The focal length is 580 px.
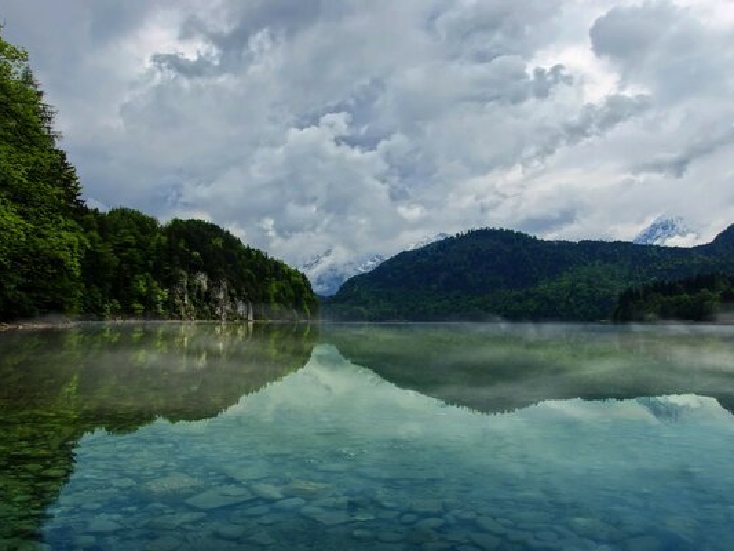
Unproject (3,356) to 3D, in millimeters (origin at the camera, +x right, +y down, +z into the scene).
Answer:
(-21197, 4699, 33194)

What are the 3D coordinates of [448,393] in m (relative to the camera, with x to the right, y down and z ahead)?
(3.68, 5.35, 26.37)

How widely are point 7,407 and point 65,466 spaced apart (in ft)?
25.5

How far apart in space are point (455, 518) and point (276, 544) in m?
3.22

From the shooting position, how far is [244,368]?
33984 millimetres

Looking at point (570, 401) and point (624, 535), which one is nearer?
point (624, 535)

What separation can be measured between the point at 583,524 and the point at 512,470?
351cm

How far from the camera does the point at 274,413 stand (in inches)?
783

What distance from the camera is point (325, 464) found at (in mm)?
13495

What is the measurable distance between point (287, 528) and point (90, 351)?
115 feet

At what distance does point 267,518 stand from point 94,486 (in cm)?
372

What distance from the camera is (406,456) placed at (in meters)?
14.6

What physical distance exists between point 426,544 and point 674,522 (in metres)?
4.69

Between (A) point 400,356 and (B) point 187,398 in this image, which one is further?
(A) point 400,356

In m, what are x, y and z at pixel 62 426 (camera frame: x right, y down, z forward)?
(-8.50, 4.21, 15.95)

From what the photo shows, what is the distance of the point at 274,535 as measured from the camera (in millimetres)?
9106

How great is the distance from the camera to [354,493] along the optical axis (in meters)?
11.4

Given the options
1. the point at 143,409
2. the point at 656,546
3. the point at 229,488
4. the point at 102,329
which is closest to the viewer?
the point at 656,546

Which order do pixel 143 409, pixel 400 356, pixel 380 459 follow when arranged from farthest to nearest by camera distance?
1. pixel 400 356
2. pixel 143 409
3. pixel 380 459

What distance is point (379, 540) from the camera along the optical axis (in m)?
9.09

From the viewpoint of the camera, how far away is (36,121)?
45.4 metres

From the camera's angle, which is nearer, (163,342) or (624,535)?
(624,535)

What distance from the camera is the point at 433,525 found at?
32.1 feet
